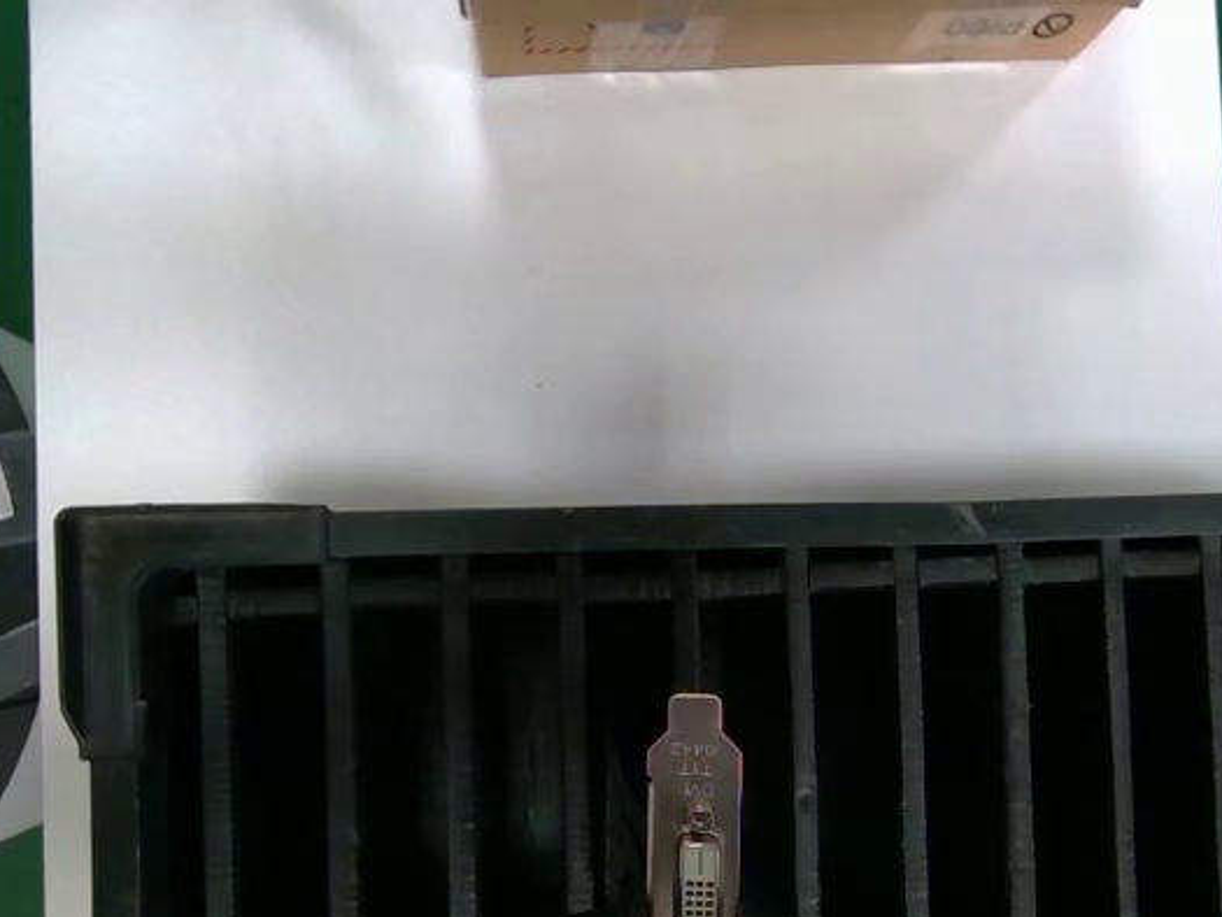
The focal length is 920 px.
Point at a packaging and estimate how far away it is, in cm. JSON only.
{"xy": [522, 45], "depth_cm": 40.9}
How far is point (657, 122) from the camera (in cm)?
43.9
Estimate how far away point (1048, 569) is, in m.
0.323
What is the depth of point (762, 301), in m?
0.443
